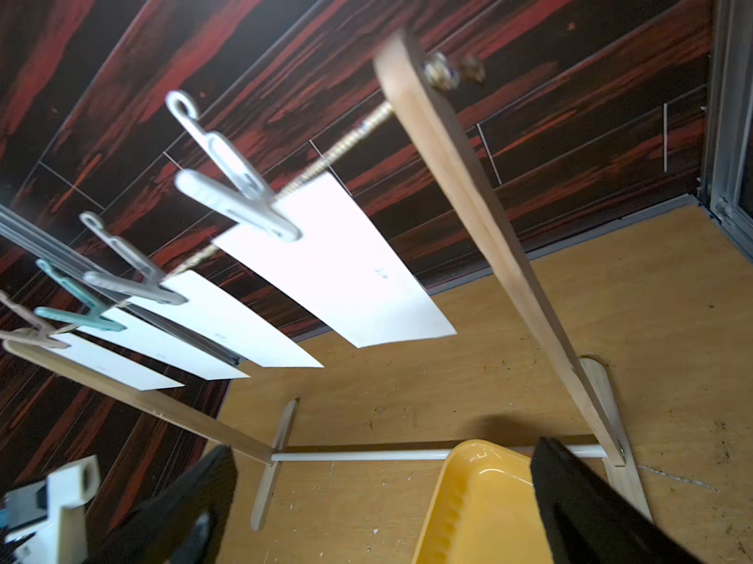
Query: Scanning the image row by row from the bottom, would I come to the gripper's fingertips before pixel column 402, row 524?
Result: no
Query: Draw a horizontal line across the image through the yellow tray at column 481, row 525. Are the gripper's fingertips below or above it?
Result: above
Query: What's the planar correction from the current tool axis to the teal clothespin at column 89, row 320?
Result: 261 mm left, 68 mm down
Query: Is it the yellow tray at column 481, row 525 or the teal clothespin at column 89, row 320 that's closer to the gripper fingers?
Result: teal clothespin
